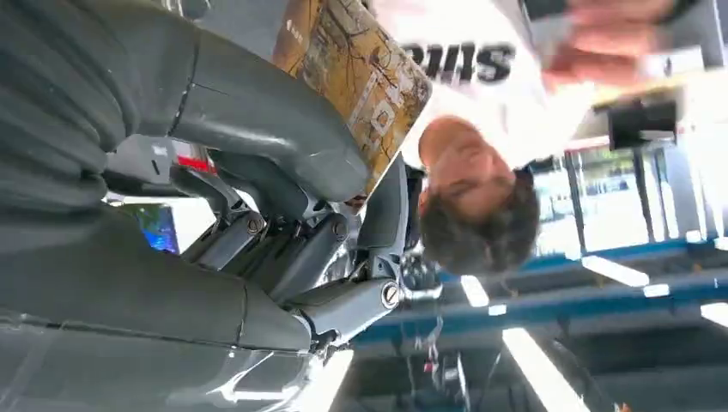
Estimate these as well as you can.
the surface at x=113, y=184 camera depth (mm) = 1131
est. distance the surface at x=113, y=184 to the surface at x=161, y=187 (mm) = 144
the surface at x=161, y=187 depth from viewpoint (mm) = 1246
